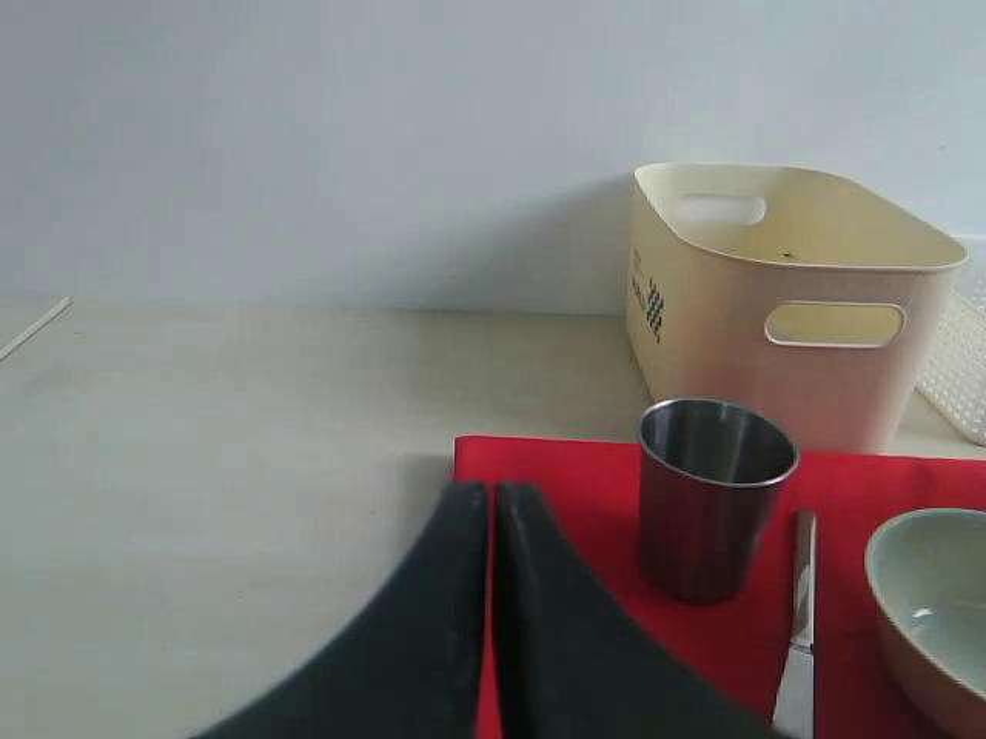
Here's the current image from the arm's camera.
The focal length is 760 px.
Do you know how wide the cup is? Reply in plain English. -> It measures about 0.063 meters.
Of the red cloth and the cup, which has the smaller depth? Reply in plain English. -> Looks like the red cloth.
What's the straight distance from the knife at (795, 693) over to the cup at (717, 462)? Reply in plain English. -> About 0.124 meters, straight-line.
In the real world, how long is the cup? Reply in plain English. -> I make the cup about 0.105 meters.
